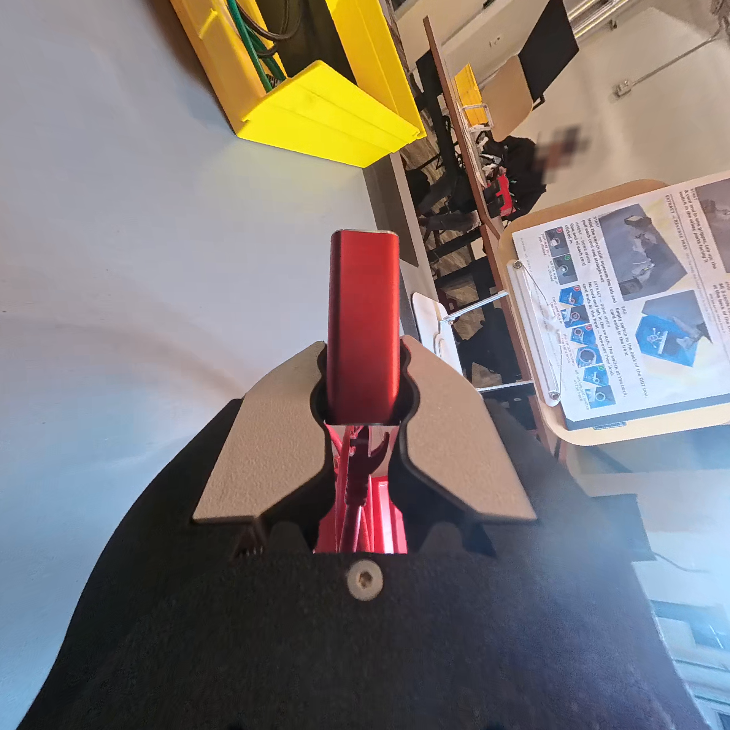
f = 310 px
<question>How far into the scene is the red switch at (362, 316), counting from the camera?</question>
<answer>9.6 cm</answer>
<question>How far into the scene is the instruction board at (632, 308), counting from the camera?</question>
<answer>41.4 cm</answer>
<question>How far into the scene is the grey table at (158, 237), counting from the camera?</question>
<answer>20.0 cm</answer>
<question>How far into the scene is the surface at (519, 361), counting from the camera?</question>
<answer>150.6 cm</answer>
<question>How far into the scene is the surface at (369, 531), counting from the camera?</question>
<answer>22.4 cm</answer>
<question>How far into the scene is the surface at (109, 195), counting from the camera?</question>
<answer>18.2 cm</answer>
